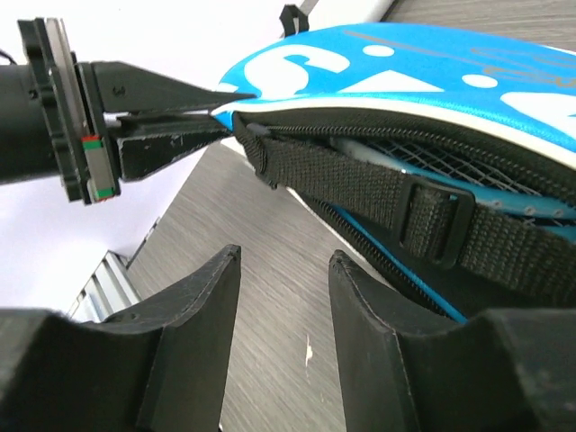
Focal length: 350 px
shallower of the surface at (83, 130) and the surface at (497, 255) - The surface at (497, 255)
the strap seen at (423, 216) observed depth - 101 millimetres
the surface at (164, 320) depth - 74 millimetres
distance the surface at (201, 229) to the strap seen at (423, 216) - 362 millimetres
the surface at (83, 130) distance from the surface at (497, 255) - 168 millimetres
